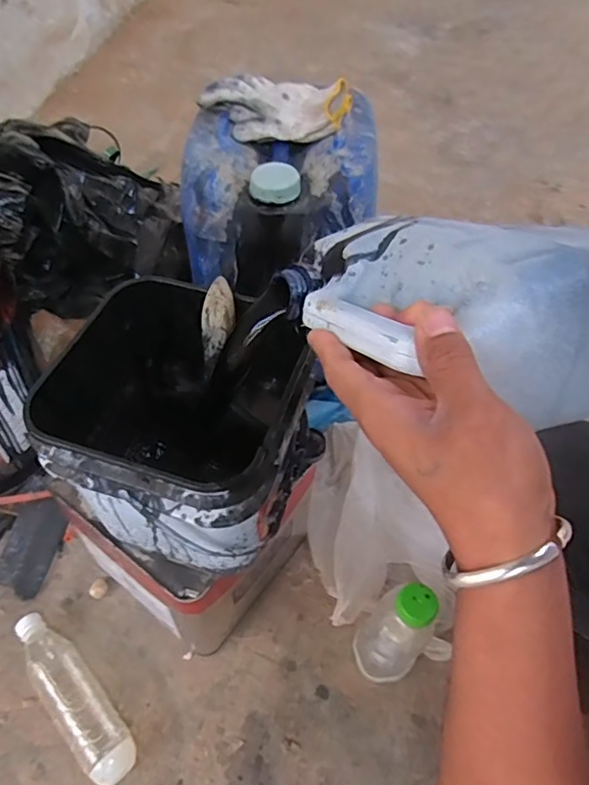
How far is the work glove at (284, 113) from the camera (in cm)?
76.1
